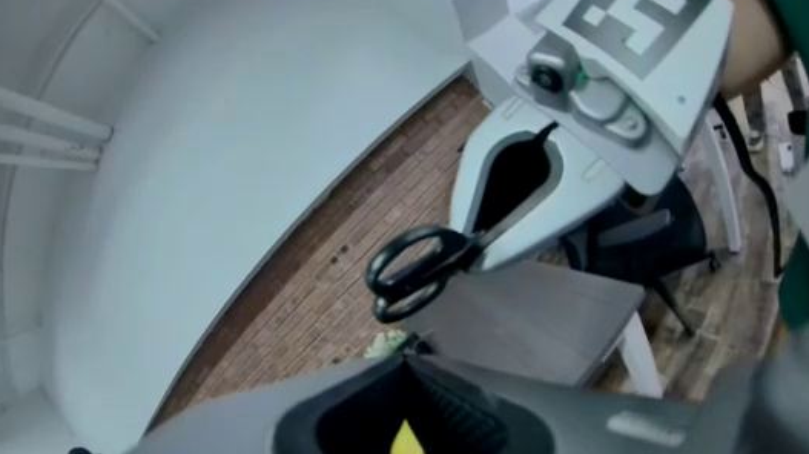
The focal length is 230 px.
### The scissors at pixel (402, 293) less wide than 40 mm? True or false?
False.

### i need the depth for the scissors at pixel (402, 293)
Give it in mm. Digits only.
123

